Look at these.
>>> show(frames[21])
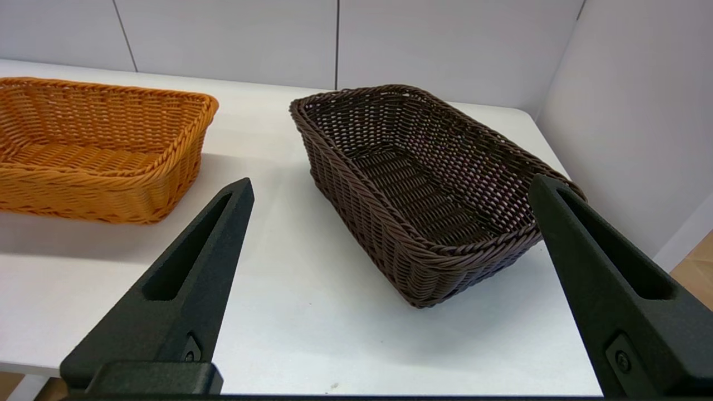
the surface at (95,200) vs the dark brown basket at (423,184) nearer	surface at (95,200)
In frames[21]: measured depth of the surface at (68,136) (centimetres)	47.8
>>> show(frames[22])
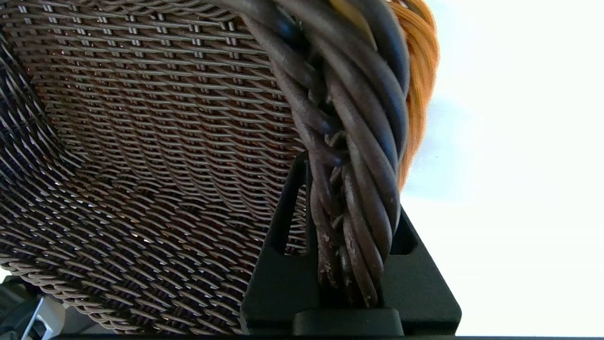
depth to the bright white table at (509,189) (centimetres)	24.8
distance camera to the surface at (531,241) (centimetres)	26.3
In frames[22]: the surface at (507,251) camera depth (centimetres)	27.6
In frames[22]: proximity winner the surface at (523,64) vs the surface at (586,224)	surface at (523,64)
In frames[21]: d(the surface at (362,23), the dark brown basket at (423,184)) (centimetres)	32.4
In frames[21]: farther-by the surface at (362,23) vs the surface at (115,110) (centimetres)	14.3
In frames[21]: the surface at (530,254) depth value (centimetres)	38.1
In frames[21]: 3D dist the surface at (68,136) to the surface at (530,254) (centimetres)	59.6
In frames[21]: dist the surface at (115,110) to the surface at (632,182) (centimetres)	64.8
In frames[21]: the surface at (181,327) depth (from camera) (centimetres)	7.3
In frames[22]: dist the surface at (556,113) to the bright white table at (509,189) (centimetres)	6.7
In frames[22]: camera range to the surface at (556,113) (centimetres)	21.0
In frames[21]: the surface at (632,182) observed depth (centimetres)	42.6
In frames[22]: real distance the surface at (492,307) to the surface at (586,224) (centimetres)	12.7
